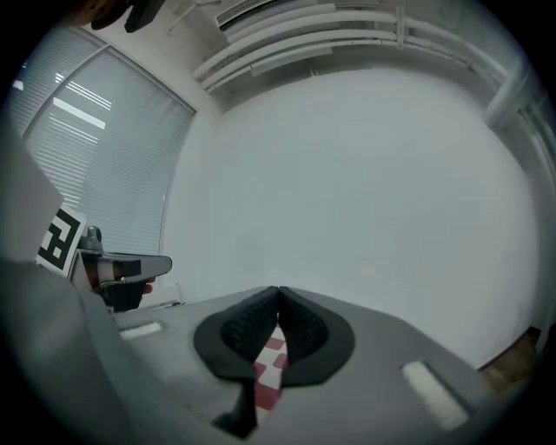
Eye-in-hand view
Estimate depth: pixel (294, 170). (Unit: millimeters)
approx. 728 mm
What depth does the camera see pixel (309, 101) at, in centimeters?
approx. 79.2 cm
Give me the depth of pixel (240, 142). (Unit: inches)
approx. 37.6 in
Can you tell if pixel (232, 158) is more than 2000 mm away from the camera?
no
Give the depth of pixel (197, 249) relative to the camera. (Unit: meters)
approx. 0.921 m
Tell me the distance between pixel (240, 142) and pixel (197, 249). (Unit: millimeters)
approx. 928 mm
